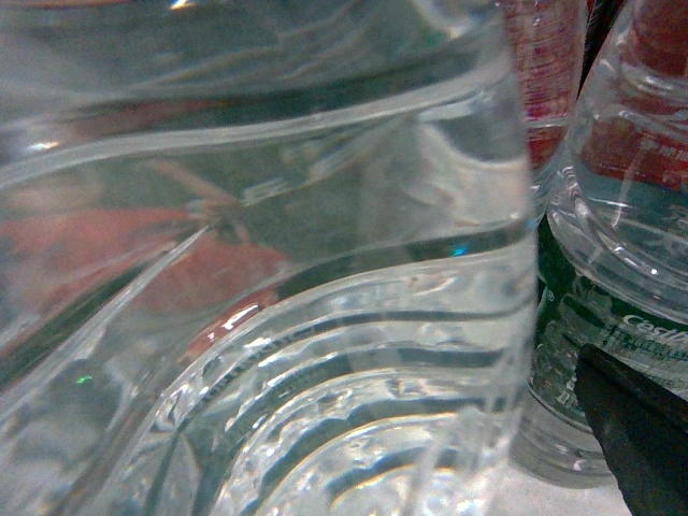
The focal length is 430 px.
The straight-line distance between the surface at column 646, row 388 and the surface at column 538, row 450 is 8.6 cm.
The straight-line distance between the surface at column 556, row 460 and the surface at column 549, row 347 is 6.2 cm.
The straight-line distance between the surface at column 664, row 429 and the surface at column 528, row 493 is 10.8 cm.
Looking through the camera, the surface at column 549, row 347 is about 11.6 cm away.
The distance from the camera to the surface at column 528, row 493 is 16.5 cm.
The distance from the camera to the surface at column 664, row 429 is 7.5 cm.
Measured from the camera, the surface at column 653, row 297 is 9.0 cm away.
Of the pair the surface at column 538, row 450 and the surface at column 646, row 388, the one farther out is the surface at column 538, row 450.
